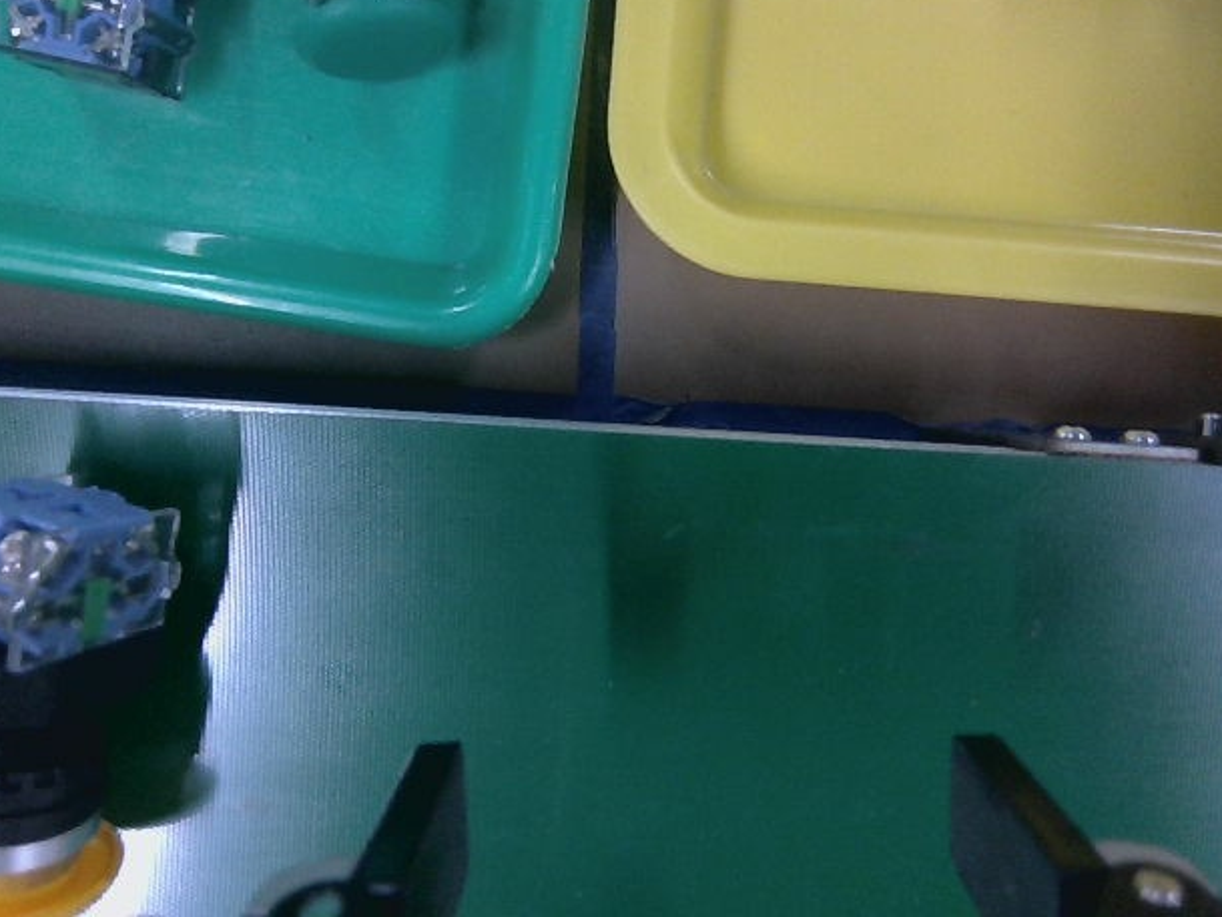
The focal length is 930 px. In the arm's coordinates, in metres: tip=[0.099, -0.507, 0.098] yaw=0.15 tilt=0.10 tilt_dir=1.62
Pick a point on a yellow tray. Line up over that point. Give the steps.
Yellow tray: at (1006, 125)
Spot straight below the gripper: (691, 715)
Gap right in the image ≈ 0.091 m
Gap up in the image ≈ 0.137 m
Image right, in the arm's axes = (cos(yaw), sin(yaw)) = (cos(0.15), sin(0.15)) = (0.989, 0.149)
Image up, in the arm's axes = (-sin(yaw), cos(yaw)) = (-0.149, 0.989)
Move = gap right · image right + gap up · image up = 0.091 · (0.989, 0.149) + 0.137 · (-0.149, 0.989) = (0.070, 0.149) m
New position = tip + move = (0.099, -0.507) + (0.070, 0.149) = (0.169, -0.358) m
Length of the move = √(0.070² + 0.149²) = 0.165 m
Lined up already (within 0.02 m)? 0.165 ≥ 0.02, so no
